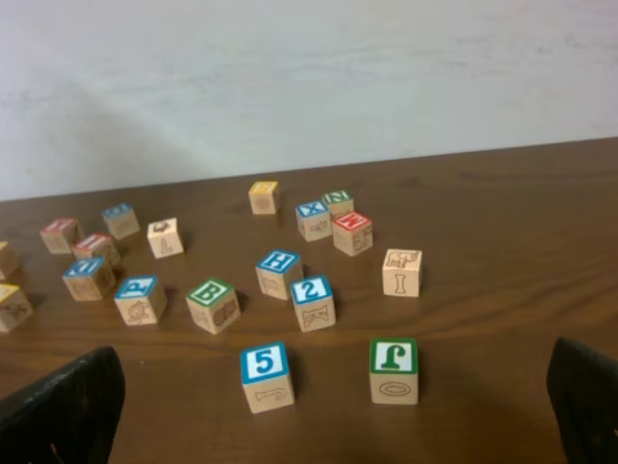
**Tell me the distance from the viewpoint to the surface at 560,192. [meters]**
0.474m

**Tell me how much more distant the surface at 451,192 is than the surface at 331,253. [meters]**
0.079m

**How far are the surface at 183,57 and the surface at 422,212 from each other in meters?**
0.368m

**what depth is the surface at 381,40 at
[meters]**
0.535m

